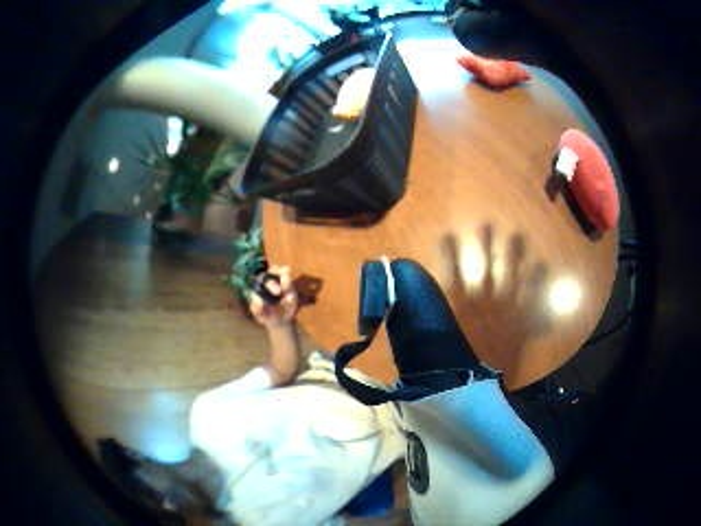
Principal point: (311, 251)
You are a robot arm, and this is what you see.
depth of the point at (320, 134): 37.7 cm
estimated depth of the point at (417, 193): 20.7 cm
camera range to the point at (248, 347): 75.9 cm
